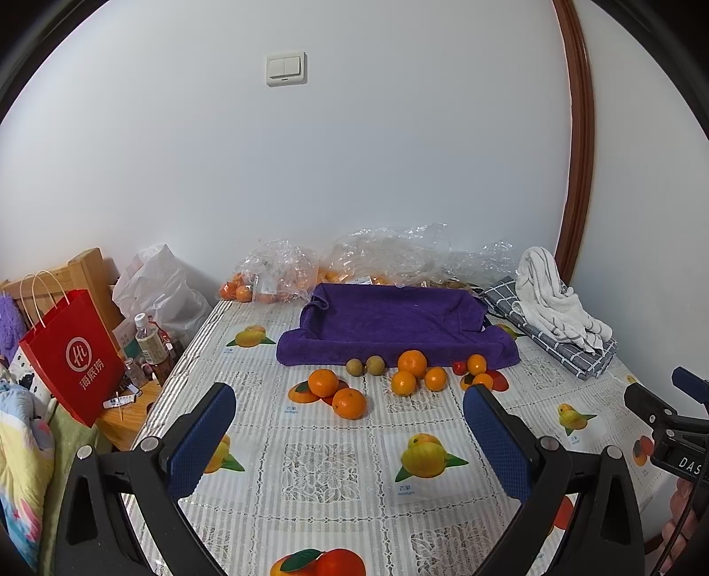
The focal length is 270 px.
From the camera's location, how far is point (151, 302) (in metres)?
0.507

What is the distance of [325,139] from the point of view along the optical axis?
51.8 centimetres

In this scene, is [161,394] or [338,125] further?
[338,125]

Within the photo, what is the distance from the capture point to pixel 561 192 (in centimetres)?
56.8

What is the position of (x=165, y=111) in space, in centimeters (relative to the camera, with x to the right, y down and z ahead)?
(-46.8, -49.3, 42.8)

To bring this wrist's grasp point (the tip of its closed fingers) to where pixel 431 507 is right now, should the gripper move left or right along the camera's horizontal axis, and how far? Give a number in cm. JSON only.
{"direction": "right", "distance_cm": 7.9}

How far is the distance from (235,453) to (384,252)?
0.505 m

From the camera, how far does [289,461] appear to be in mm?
254

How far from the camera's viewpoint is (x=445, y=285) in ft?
1.960

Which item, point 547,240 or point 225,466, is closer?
point 225,466

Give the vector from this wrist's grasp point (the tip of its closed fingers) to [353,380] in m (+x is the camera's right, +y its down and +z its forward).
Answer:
(0.003, 0.070, 0.249)

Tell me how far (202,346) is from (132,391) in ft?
1.132

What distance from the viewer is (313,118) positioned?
0.491 m

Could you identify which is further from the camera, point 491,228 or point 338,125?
point 491,228

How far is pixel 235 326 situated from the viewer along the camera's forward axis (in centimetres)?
48.5

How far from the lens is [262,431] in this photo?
0.958 feet

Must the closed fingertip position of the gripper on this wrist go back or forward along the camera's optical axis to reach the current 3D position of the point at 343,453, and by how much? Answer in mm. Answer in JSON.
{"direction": "forward", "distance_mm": 140}

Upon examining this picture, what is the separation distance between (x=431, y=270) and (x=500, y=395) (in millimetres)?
333

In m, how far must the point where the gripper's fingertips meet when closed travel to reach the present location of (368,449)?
0.194

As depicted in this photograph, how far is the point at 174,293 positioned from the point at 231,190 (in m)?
0.279

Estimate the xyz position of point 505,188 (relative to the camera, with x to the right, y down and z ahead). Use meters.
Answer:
(0.397, -0.306, 0.573)

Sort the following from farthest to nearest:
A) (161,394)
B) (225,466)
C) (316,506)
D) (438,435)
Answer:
(161,394)
(438,435)
(225,466)
(316,506)

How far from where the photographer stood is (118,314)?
1.774 feet

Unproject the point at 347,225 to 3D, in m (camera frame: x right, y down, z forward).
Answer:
(-0.009, -0.192, 0.621)

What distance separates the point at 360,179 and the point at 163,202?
0.518 m

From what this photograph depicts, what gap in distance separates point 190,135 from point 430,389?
2.419 feet

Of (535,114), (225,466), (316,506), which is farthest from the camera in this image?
(535,114)
